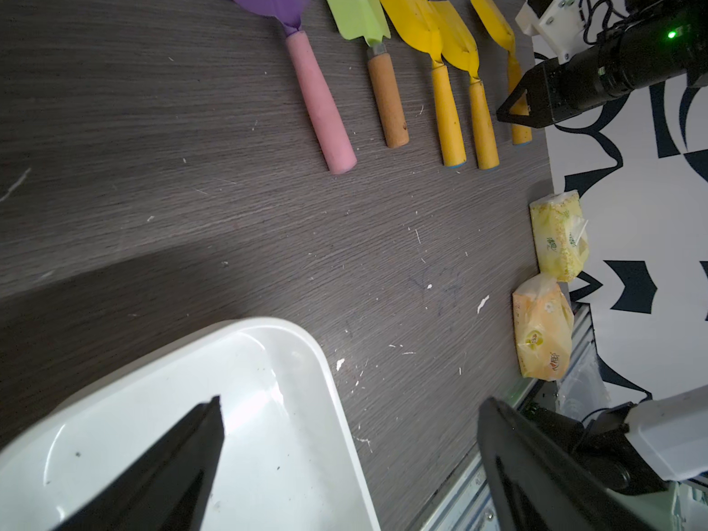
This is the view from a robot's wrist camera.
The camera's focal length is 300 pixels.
### Figure out the three-component gripper-frame offset to the shovel seen at (459, 45).
0.14m to the right, 0.13m up and 0.37m forward

